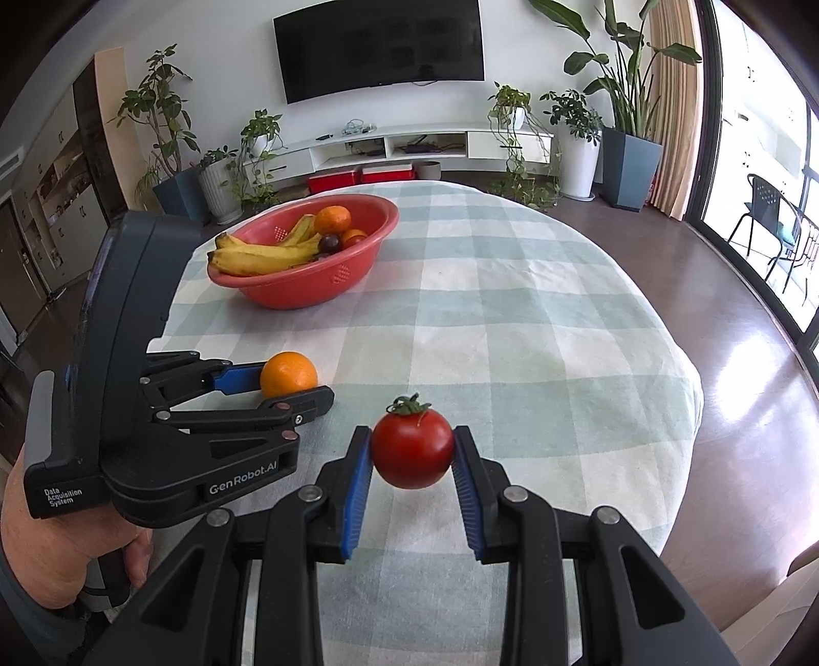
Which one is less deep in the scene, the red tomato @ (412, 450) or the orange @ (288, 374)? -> the red tomato
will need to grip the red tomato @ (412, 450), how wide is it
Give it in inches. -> about 1.2 inches
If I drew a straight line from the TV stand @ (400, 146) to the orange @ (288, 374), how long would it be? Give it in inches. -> about 84.9 inches
